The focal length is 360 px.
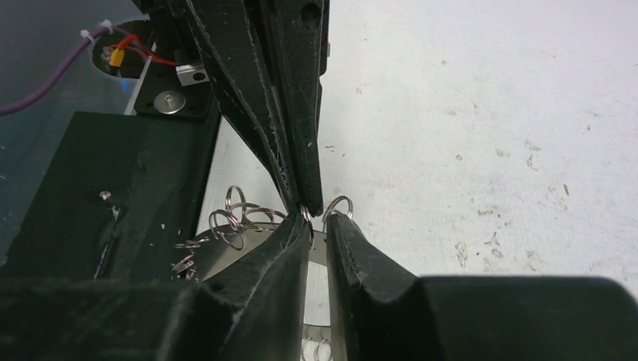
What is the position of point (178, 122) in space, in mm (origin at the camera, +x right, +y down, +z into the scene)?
(-136, -56, 351)

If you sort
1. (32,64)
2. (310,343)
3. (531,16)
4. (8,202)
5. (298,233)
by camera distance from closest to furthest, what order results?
(298,233)
(310,343)
(8,202)
(32,64)
(531,16)

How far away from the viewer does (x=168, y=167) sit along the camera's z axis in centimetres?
32.7

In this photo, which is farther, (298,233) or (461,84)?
(461,84)

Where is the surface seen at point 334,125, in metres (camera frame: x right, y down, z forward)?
(0.016, -0.056, 0.367)

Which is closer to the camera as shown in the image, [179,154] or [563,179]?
[179,154]

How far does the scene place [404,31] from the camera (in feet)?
1.478

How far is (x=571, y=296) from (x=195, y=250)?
0.290 metres

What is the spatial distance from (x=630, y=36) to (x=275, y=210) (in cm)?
55.0

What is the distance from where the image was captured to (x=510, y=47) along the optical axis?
0.453 meters

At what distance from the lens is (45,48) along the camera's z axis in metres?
0.385

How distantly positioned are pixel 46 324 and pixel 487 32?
1.767ft

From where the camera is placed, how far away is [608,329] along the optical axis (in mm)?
31

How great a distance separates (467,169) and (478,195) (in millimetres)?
29

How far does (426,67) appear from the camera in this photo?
1.382 feet

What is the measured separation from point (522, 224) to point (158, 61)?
393mm

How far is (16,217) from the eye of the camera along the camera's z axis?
0.293m

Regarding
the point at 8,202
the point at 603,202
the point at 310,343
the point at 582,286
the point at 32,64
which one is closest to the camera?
the point at 582,286

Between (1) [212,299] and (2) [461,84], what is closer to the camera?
(1) [212,299]

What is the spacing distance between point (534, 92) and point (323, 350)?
1.219 feet

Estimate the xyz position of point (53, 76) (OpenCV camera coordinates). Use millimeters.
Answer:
(-266, -104, 361)

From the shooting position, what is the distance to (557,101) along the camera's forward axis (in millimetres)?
411

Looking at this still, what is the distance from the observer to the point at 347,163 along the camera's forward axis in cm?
34.5
